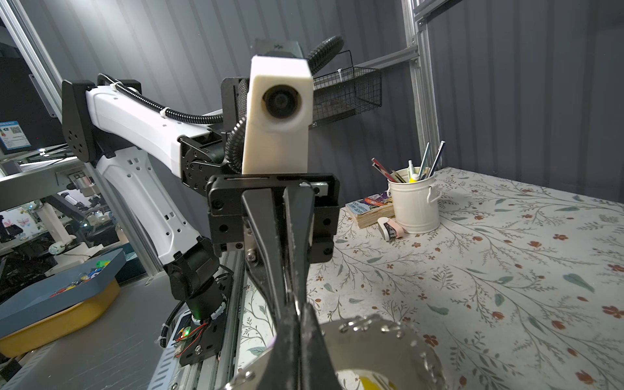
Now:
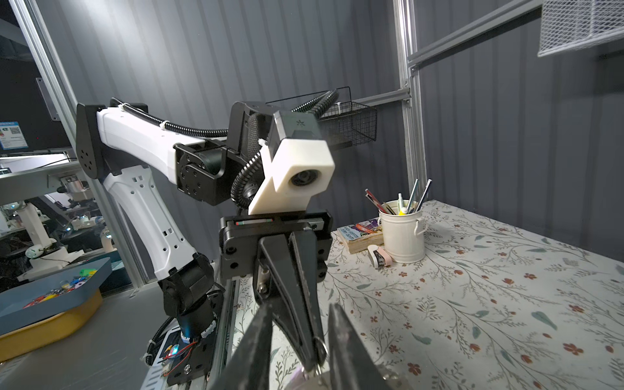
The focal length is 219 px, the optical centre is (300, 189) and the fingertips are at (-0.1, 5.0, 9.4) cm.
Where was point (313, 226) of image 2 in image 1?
[315, 188]
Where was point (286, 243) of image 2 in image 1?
[272, 196]
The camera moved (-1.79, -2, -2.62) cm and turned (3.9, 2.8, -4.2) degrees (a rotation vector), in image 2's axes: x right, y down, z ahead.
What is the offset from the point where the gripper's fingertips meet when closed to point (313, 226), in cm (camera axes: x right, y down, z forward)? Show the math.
Match in image 1: (315, 188)
Lens distortion: small, but non-square pixels can throw off triangulation
Estimated depth ≈ 20.0 cm
Right of the camera ≈ 1.2 cm
Down from the camera ≈ 3.1 cm
From the fingertips = (right, down, depth) - fingertips = (1.2, 3.1, 20.0) - (-0.1, 5.0, 9.4) = (1.3, -1.9, 10.6) cm
Would the fingertips close on that exact spot? no
